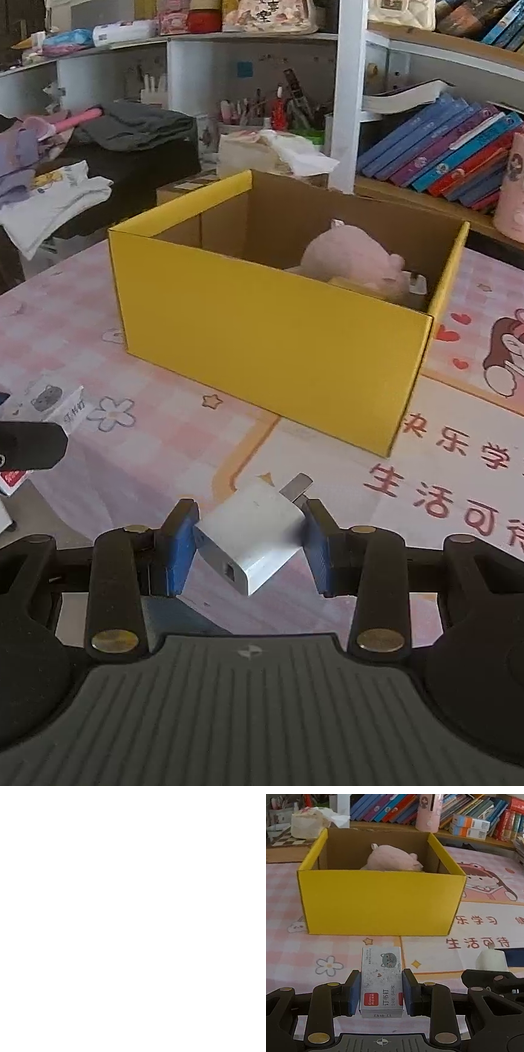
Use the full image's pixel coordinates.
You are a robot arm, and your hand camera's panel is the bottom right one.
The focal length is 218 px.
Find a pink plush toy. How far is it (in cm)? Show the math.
Position in the image: (391, 861)
Edges: (368, 856), (417, 859)
Apparent size = √((417 − 368)² + (859 − 856)²) = 49 px
Physical size ≈ 9.9 cm
Distance = focal length × physical size / apparent size = 218 × 9.9 / 49 = 44.0 cm
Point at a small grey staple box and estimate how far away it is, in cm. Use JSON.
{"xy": [381, 980], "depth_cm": 14.7}
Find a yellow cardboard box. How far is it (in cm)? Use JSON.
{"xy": [382, 902], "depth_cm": 31.4}
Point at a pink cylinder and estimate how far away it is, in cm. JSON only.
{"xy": [429, 809], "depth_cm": 66.4}
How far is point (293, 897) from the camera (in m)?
0.427
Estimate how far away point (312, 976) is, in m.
0.287
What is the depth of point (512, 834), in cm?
83.0
